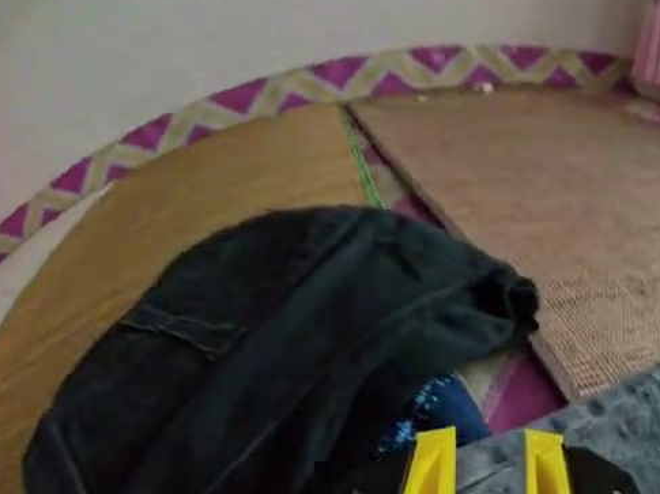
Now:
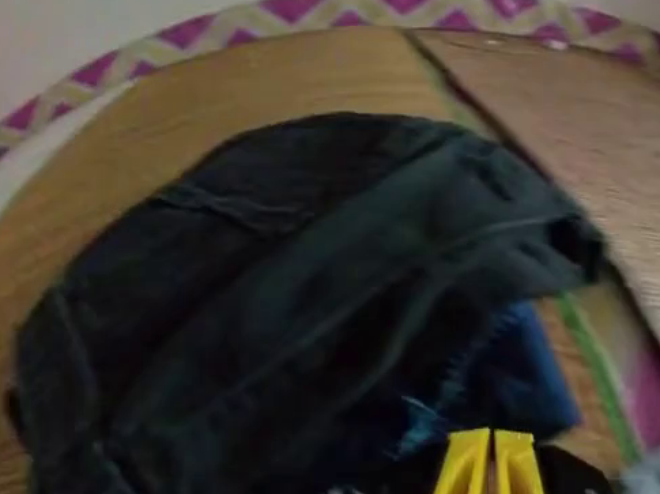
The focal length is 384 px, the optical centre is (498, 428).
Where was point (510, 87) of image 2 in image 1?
[433, 141]
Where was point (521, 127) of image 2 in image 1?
[432, 177]
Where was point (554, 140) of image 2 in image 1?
[462, 182]
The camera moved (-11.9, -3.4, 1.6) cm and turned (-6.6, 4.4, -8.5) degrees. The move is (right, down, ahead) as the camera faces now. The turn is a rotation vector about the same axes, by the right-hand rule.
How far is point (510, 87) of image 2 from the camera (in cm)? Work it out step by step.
In image 1: (433, 141)
Lens distortion: too large to triangulate
Depth ≈ 59.9 cm
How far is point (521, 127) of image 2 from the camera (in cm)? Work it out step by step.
In image 1: (432, 177)
Lens distortion: too large to triangulate
Depth ≈ 48.5 cm
